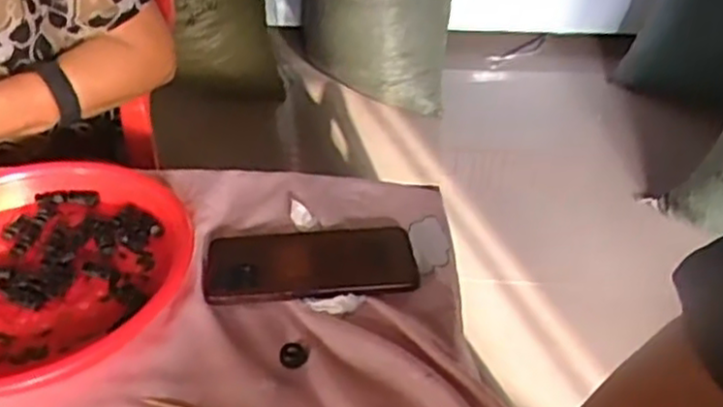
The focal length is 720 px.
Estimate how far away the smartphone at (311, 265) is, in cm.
57.8
